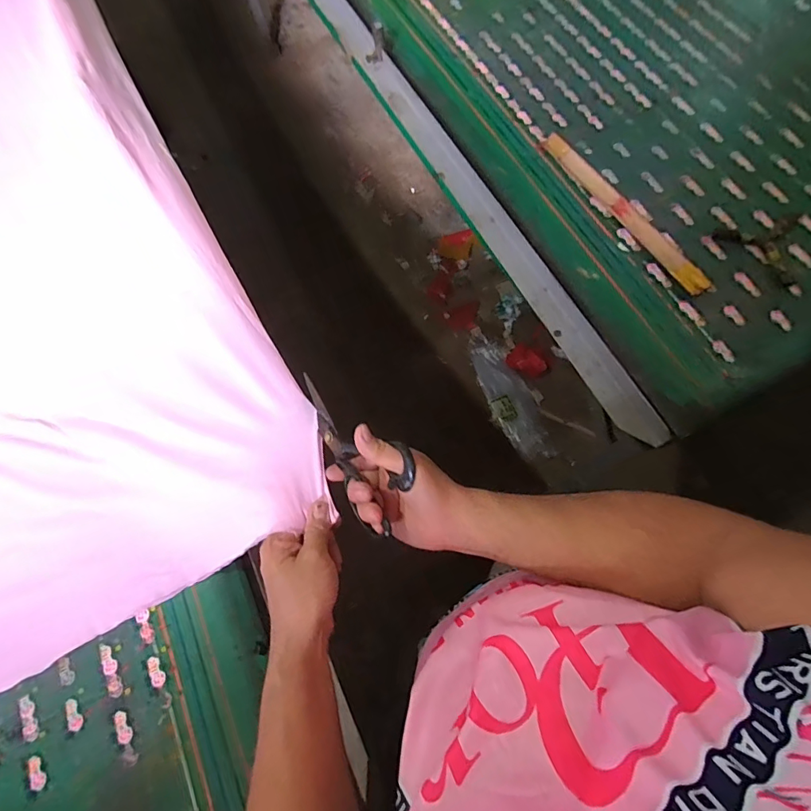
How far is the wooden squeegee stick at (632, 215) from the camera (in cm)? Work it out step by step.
Edges: (544, 139), (706, 292)
Real span ≈ 36.2 cm
Span in pixels = √((706 - 544)² + (292 - 139)²) = 223 px
Focal length ≈ 450 px
Distance from the camera = focal length · real span / span in pixels = 450 · 36.2 / 223 = 73.0 cm
